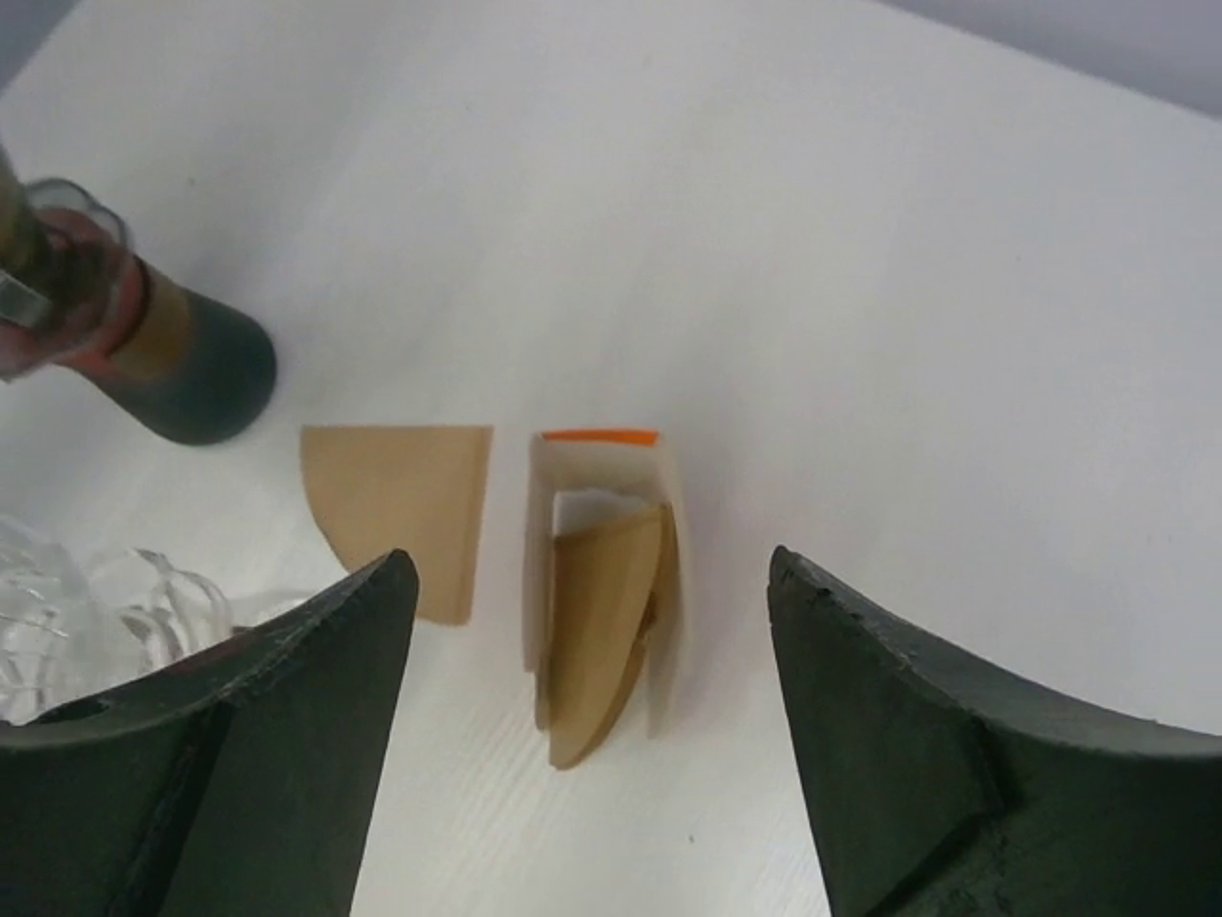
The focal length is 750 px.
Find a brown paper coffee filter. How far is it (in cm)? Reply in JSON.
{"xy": [388, 488], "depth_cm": 43.6}
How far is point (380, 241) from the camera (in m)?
0.479
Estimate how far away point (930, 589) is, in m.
0.387
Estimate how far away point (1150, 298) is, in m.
0.413
